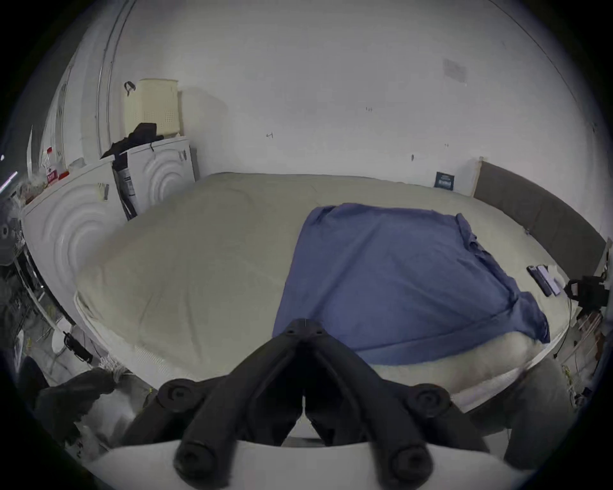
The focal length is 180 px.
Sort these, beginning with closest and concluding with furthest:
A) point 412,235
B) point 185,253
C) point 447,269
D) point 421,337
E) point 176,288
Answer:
point 421,337
point 176,288
point 447,269
point 185,253
point 412,235

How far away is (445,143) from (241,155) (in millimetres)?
1473

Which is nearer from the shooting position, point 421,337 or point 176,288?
point 421,337

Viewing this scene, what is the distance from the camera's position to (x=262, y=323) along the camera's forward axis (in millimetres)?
247

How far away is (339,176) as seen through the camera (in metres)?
1.070

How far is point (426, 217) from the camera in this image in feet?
1.675

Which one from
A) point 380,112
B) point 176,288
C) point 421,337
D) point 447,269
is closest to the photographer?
point 421,337

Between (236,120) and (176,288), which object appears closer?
(176,288)

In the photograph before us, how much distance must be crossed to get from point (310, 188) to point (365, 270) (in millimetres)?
546

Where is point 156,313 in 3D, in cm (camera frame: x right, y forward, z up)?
(-26.5, 23.3, -12.0)

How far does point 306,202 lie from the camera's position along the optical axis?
62.4cm

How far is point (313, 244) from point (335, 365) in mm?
348

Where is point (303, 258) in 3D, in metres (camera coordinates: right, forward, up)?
(-0.007, 0.372, -0.026)

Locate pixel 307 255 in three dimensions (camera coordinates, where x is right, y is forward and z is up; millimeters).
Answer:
(1, 380, -20)

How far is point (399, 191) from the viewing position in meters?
0.845

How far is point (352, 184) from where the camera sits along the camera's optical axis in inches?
34.78

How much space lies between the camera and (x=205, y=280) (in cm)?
31.1

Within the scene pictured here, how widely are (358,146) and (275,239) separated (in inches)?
37.93

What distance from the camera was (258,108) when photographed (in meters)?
0.950

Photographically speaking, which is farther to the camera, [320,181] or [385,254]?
[320,181]

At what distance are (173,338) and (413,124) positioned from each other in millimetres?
1477

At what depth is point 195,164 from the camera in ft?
3.928

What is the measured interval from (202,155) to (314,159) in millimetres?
884
